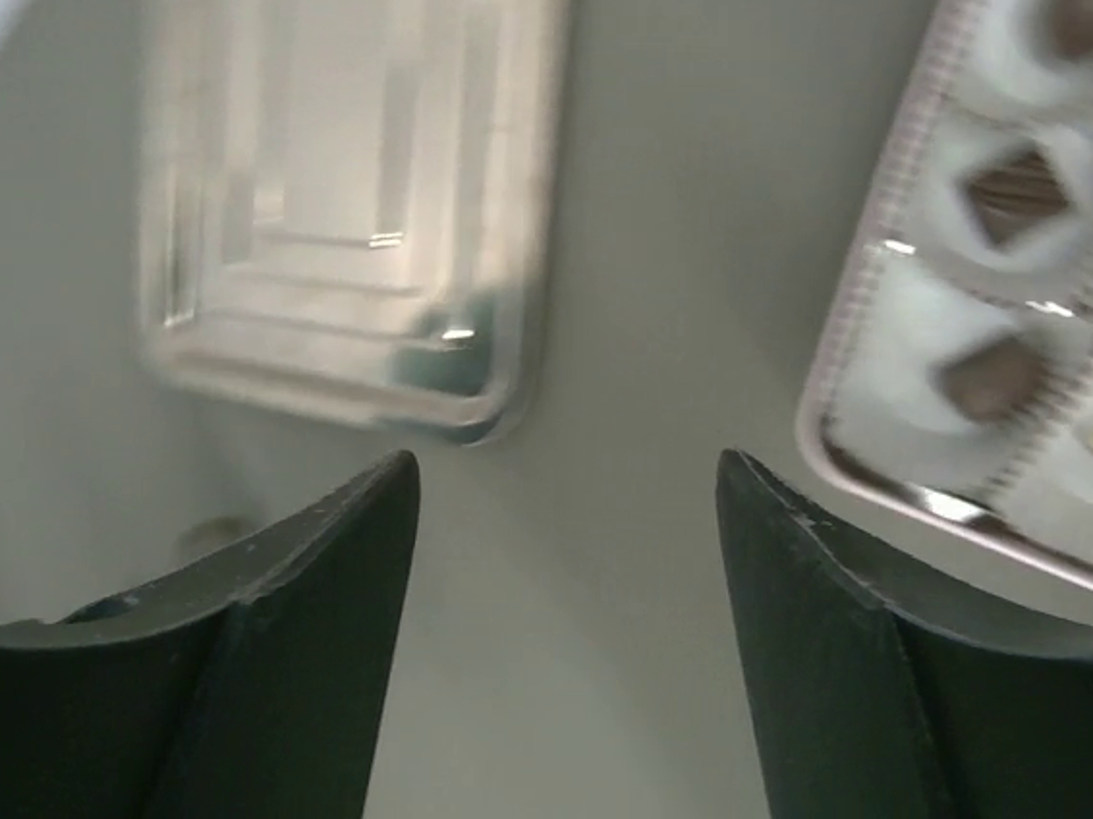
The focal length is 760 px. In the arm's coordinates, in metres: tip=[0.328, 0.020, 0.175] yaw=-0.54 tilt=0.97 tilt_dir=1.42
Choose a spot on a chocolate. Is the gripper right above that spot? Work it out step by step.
Chocolate: at (995, 379)
Where the gripper would land: (767, 414)
Offset right in the image ≈ 0.078 m
Offset up in the image ≈ 0.015 m
Image right, in the arm's axes = (cos(yaw), sin(yaw)) = (cos(-0.54), sin(-0.54)) = (0.858, -0.514)
Image up, in the arm's axes = (-sin(yaw), cos(yaw)) = (0.514, 0.858)
Move = offset right × image right + offset up × image up = 0.078 × (0.858, -0.514) + 0.015 × (0.514, 0.858) = (0.075, -0.027) m
Target = tip + move = (0.328, 0.020) + (0.075, -0.027) = (0.403, -0.007) m
Length of the move = √(0.075² + (-0.027)²) = 0.080 m
Lined up (within 0.02 m)? 0.080 ≥ 0.02, so no
